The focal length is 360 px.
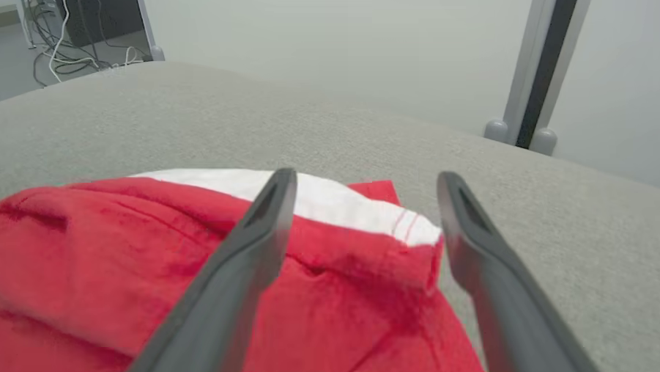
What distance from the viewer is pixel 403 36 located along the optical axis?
2.319 feet

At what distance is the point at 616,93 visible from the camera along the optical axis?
0.54 m

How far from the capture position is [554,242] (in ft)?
0.74

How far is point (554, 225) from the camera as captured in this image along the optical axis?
0.24 m

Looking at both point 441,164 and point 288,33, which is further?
point 288,33

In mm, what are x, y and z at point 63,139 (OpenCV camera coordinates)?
(-262, -46, 374)

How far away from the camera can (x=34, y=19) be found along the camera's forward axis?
5.246 feet

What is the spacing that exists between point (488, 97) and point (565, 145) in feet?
0.57

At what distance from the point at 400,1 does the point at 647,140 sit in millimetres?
514

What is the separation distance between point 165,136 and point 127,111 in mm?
95

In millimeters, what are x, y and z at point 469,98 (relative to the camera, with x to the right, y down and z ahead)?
(279, -177, 687)

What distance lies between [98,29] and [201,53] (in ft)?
3.22

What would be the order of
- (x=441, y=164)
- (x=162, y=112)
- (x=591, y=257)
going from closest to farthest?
(x=591, y=257) → (x=441, y=164) → (x=162, y=112)

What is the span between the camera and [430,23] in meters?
0.67

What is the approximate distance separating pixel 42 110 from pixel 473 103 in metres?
0.67

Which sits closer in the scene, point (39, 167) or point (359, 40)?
point (39, 167)

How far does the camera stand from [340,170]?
307 millimetres

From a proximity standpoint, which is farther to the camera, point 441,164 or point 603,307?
point 441,164

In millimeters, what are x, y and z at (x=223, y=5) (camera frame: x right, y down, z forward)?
(-270, -462, 943)

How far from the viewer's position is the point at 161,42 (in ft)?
3.81

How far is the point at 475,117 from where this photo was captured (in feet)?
2.29

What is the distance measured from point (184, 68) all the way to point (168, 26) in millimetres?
638

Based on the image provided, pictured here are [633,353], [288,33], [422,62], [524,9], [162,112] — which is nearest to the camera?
[633,353]
